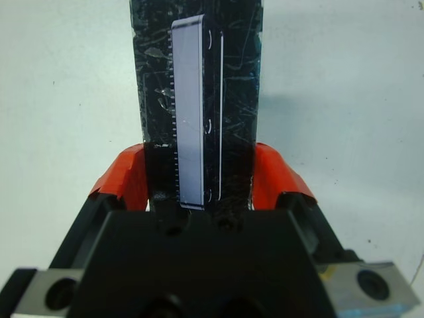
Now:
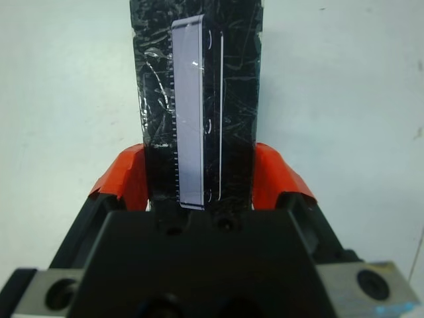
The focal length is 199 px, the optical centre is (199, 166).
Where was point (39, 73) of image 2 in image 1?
[108, 90]
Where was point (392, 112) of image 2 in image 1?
[397, 53]
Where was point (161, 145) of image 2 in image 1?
moved
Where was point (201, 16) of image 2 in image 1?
moved
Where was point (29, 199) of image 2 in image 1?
hidden
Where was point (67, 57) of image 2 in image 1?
[123, 75]
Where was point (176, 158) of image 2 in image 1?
moved
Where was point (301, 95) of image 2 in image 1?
[303, 58]
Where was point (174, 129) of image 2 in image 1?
moved
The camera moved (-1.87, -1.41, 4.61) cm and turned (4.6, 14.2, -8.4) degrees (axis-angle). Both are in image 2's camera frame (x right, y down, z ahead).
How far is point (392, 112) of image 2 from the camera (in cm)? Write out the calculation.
Match in image 1: (397, 53)
Lens distortion: too large to triangulate
Depth by eye ≈ 14.3 cm
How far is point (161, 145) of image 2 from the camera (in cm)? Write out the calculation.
Match in image 1: it moved, so can't triangulate
Depth by eye ≈ 10.7 cm
